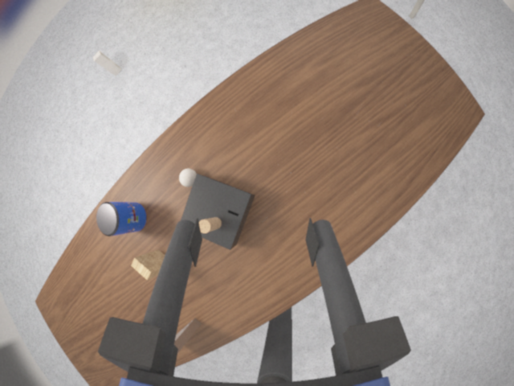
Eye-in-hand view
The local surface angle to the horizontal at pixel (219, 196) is 0°.
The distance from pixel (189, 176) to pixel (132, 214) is 16.0 centimetres.
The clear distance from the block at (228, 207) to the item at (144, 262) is 10.2 centimetres.
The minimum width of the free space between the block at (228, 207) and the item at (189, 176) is 1.1 centimetres.
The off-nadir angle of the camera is 8°.
